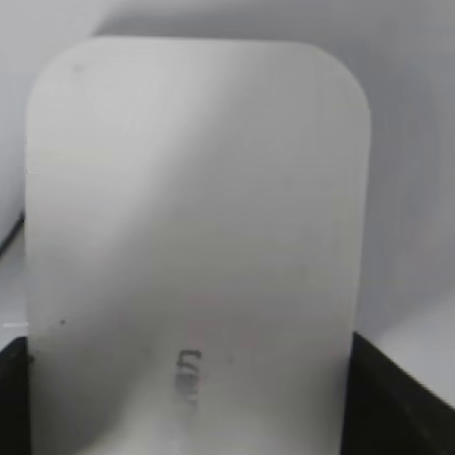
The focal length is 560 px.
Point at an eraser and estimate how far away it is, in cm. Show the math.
Pixel: (192, 263)
Opposite edges: (30, 291), (356, 297)
Size in the image = √((356 − 30)² + (297 − 291)²) = 326 px
Real size ≈ 6.0 cm
Distance from the camera = focal length × real size ÷ size in the image = 560 × 6.0 ÷ 326 = 10.3 cm
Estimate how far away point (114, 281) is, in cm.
10.2
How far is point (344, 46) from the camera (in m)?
0.124
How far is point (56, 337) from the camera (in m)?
0.105
